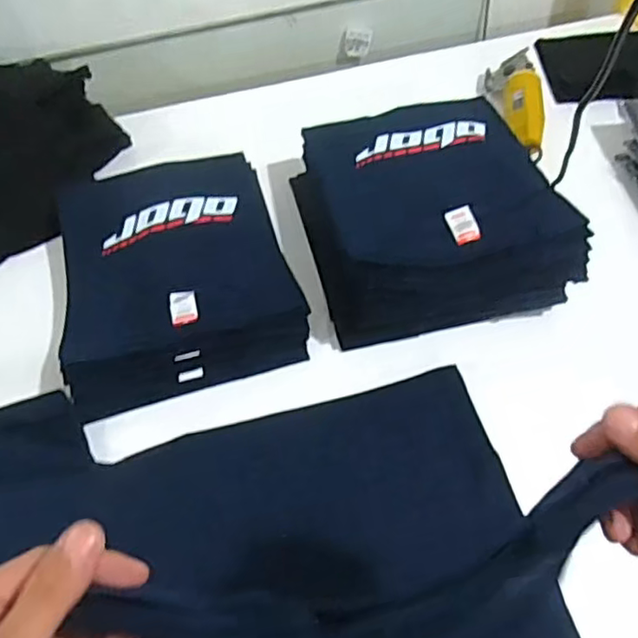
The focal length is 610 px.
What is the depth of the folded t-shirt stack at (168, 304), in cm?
85.3
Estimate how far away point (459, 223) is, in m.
0.792
